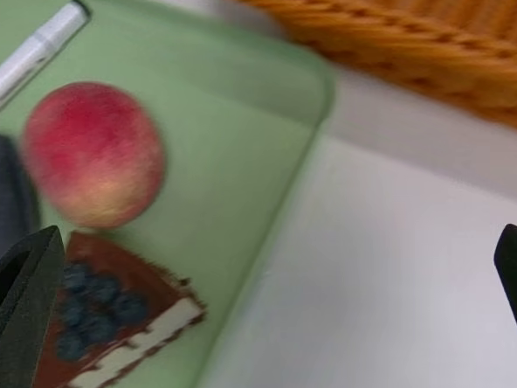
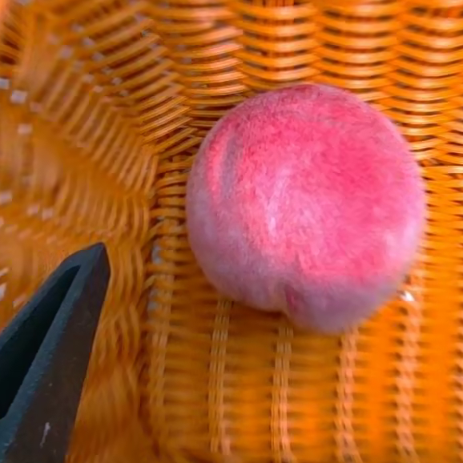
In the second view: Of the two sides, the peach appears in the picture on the right.
